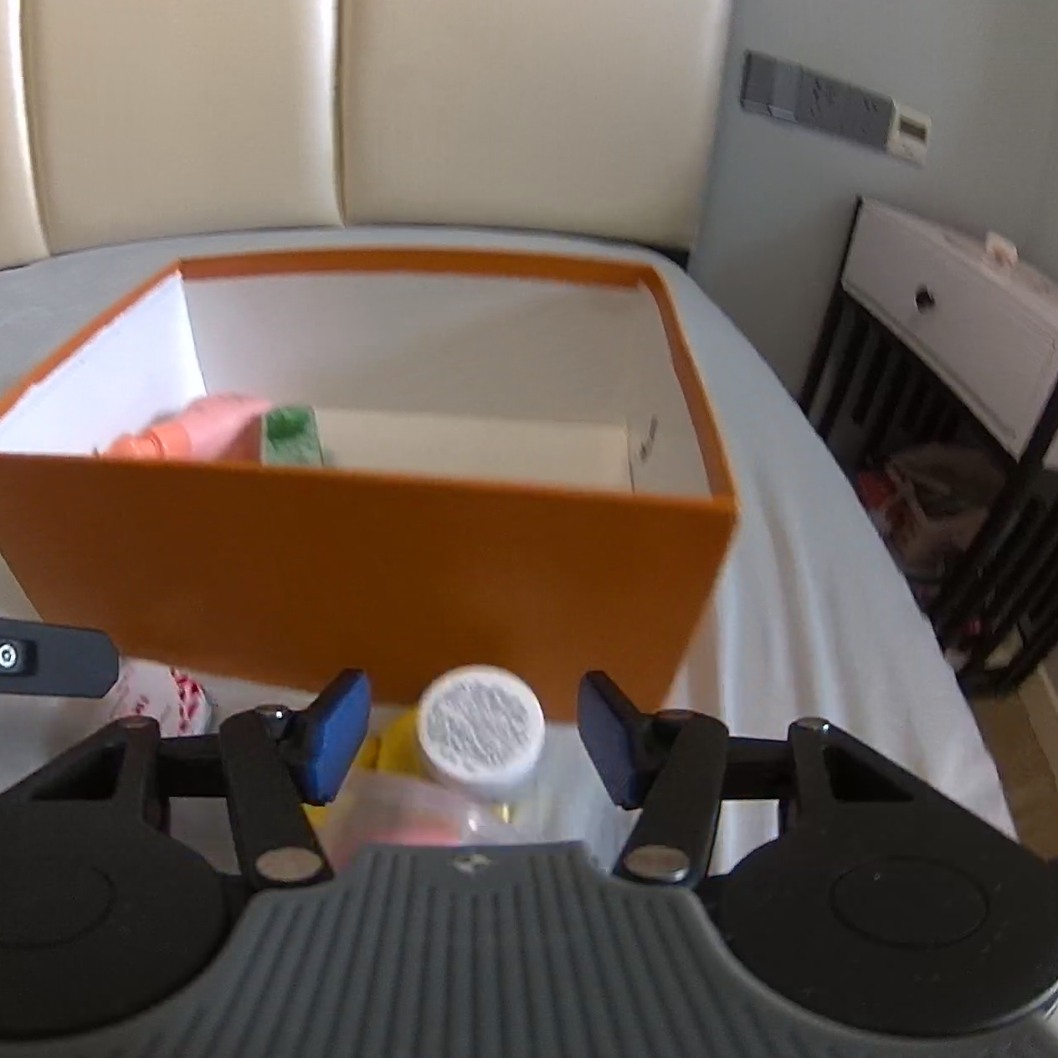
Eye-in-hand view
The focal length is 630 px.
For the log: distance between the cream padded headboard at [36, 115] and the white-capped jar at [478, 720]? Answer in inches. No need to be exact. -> That's roughly 37 in.
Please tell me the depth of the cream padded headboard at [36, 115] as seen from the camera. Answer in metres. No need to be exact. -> 0.55 m, roughly.
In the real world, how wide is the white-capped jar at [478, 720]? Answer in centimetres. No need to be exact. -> Just about 4 cm.
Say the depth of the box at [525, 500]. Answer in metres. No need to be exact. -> It's 0.17 m away.
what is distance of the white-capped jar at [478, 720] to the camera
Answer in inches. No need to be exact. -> Depth: 7 in.
